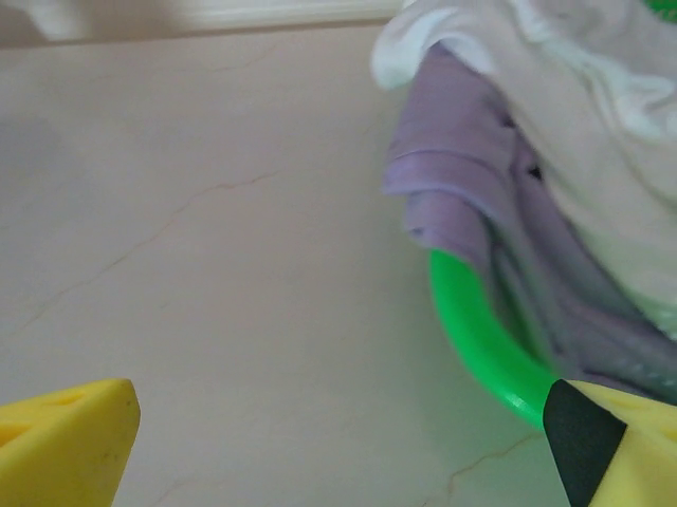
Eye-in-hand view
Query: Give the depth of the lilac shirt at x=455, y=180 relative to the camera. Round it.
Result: Along the camera's viewing axis, the lilac shirt at x=455, y=180 is 17 cm out.
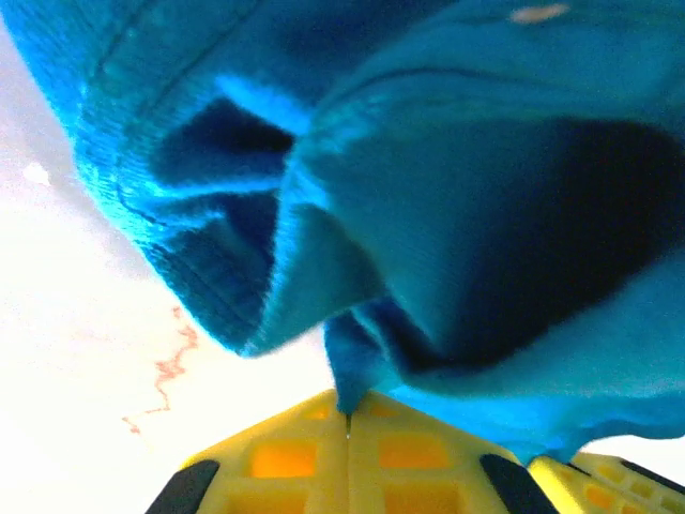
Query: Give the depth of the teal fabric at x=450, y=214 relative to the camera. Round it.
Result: Along the camera's viewing axis, the teal fabric at x=450, y=214 is 6 cm out.
